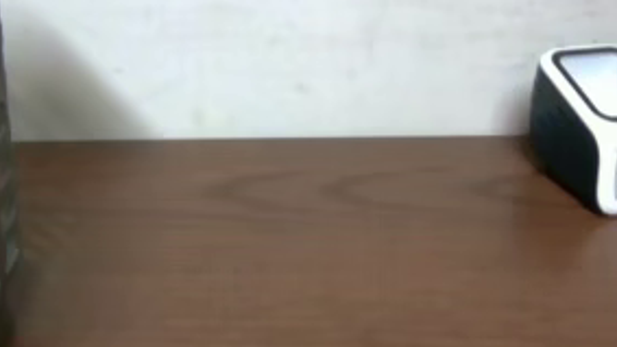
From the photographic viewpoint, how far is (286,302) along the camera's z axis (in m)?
0.407

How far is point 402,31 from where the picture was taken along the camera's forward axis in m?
0.603

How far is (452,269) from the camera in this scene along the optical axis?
0.438m

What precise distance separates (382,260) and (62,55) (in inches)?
13.16

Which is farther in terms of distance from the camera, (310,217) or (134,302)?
(310,217)

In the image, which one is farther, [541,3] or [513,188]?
[541,3]

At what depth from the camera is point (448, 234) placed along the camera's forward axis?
0.477 meters

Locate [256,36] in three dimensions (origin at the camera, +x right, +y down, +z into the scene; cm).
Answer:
(-4.4, -11.2, 60.1)

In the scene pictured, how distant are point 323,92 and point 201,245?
0.213 metres

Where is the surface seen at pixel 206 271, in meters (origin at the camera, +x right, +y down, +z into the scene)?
(-0.063, 0.061, 0.435)

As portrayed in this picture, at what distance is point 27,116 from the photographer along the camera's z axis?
62.4cm

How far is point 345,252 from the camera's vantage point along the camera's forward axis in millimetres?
456

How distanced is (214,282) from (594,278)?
0.763 ft

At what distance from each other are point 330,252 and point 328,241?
1.3 centimetres

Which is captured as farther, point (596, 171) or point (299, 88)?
point (299, 88)

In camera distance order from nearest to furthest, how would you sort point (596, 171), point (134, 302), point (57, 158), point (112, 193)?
point (134, 302) < point (596, 171) < point (112, 193) < point (57, 158)

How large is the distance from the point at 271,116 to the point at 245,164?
7.1cm

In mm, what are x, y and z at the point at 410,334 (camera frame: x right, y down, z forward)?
(56, 88, 379)

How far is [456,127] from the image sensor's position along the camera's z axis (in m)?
0.639

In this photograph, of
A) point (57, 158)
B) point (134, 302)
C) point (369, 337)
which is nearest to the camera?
point (369, 337)

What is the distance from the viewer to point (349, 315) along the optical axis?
39.6cm

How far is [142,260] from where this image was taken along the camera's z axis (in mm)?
447

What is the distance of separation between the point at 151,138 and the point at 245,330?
11.71 inches
